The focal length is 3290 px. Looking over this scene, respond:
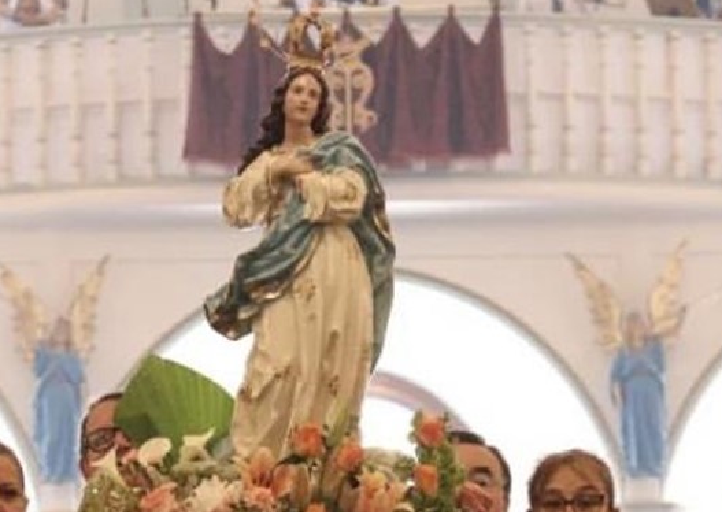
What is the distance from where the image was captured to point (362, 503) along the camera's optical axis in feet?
24.1

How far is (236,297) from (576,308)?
13.8 m

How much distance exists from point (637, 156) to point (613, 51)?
713 mm

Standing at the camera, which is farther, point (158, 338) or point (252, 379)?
point (158, 338)

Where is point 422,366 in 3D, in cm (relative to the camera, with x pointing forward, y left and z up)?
(2318, -43, -78)

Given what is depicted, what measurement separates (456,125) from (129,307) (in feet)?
8.45

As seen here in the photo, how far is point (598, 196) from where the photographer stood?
21603mm

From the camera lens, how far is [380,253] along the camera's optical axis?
27.8 ft

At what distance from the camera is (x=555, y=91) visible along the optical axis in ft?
70.8

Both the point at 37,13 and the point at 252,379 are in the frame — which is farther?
the point at 37,13

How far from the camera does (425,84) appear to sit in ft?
69.9

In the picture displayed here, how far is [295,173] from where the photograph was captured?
27.7 ft

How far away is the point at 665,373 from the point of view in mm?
21972

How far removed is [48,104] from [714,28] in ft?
14.6

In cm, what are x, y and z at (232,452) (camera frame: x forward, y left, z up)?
(803, 31, -48)

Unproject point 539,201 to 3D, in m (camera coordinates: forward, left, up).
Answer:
(21.58, -1.16, 0.35)

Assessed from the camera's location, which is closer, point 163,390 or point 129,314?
point 163,390

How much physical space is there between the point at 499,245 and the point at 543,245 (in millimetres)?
295

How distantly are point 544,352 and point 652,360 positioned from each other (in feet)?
2.41

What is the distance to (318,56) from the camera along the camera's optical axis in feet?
28.0

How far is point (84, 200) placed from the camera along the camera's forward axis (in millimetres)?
21554
